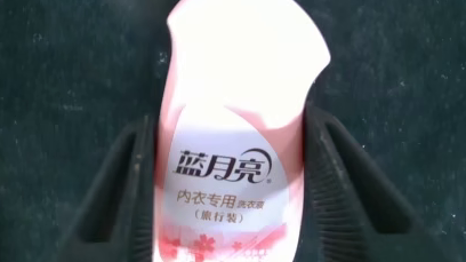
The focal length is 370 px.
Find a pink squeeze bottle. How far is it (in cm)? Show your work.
Location: (248, 48)
Edge pixels: (164, 101), (301, 113)
Span in the image = √((301 − 164)² + (113 − 101)²) = 138 px
True span ≈ 4.1 cm
Depth = focal length × true span ÷ span in the image = 370 × 4.1 ÷ 138 = 11.0 cm
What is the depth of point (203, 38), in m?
0.103
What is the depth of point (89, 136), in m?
0.145
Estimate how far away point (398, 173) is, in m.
0.142
